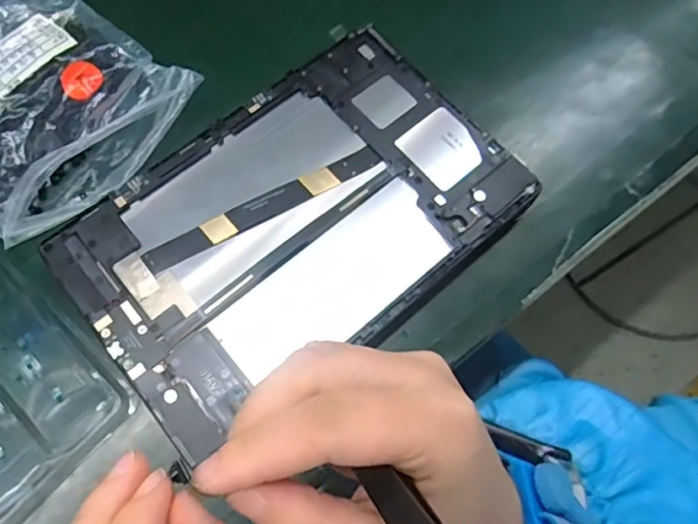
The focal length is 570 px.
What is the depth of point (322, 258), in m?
0.307
